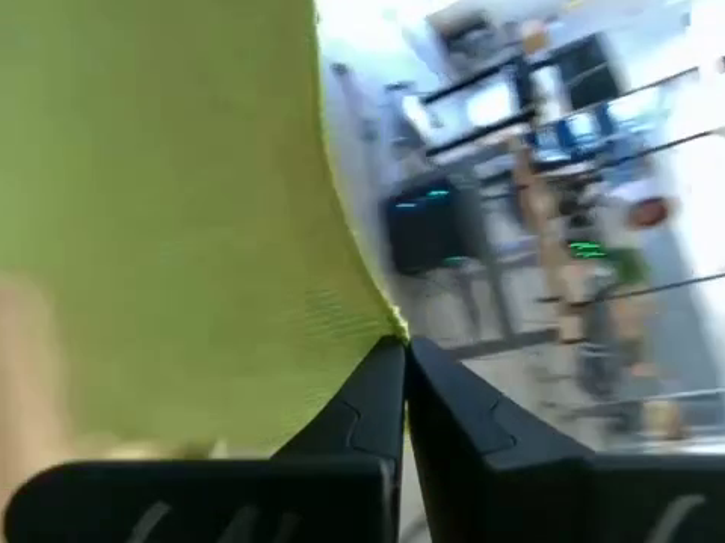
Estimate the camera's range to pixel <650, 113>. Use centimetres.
381.2 centimetres
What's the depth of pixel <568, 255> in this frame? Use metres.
3.476 metres
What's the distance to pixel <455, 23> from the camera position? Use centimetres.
458.0 centimetres
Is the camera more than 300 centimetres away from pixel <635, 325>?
Yes
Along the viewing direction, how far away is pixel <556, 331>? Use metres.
3.227 metres
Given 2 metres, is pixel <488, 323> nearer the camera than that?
No
